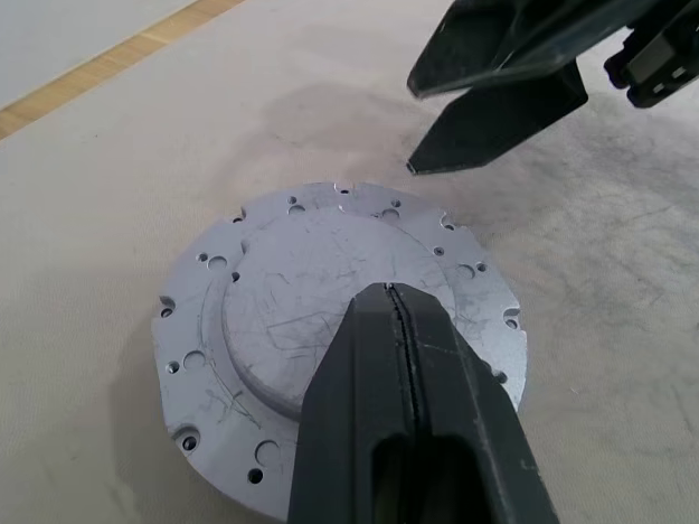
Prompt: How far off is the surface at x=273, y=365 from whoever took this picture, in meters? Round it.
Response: That's 0.10 m.

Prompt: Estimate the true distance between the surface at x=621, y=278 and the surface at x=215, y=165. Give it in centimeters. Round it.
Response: I get 16 cm.

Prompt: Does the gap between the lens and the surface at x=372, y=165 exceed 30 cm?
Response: No.

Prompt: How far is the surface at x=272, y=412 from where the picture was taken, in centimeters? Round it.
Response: Approximately 9 cm.

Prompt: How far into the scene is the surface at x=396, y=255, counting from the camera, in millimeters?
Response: Roughly 117 mm from the viewpoint.

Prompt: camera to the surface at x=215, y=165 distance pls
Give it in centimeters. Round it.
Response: Maybe 18 cm.

